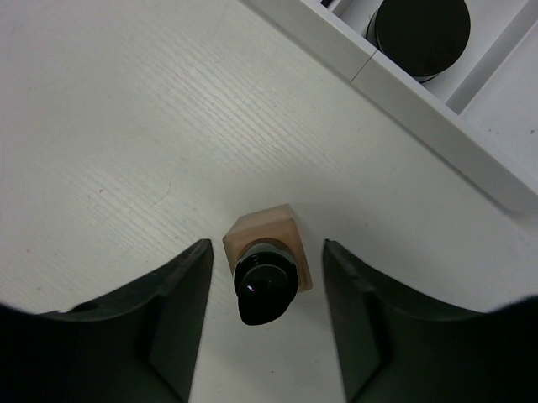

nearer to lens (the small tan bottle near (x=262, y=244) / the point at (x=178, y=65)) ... The small tan bottle near (x=262, y=244)
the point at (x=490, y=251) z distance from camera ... 19.7 cm
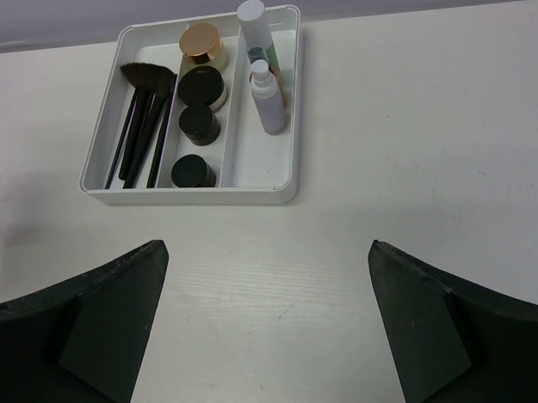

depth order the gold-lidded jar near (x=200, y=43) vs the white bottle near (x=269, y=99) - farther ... The gold-lidded jar
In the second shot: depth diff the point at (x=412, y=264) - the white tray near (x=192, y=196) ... -28.4 cm
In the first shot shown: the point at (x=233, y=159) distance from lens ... 19.6 cm
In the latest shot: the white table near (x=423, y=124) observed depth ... 39.6 cm
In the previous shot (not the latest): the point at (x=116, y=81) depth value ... 19.3 cm
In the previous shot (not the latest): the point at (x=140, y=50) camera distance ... 19.2 cm
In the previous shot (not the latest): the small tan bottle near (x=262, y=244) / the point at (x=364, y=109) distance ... 11.5 cm
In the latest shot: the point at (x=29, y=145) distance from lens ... 51.1 cm
